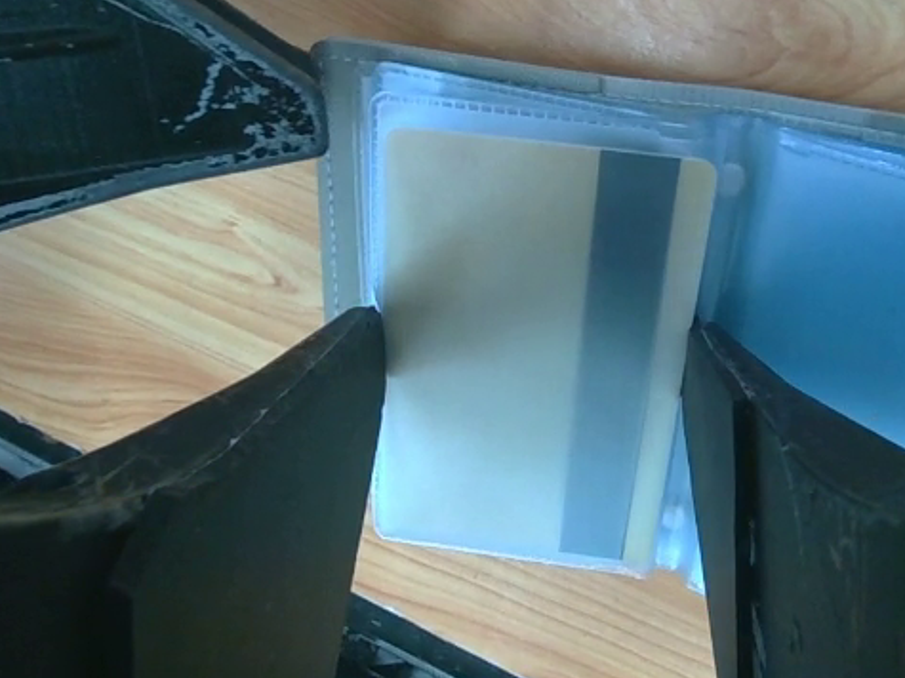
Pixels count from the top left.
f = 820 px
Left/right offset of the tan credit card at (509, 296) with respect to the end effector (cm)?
0.4 cm to the left
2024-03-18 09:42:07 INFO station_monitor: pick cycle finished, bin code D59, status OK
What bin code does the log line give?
D59
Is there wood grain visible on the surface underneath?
Yes, it is visible.
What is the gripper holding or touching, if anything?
A card in a clear plastic sleeve
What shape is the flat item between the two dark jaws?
It is a rectangle with rounded corners.
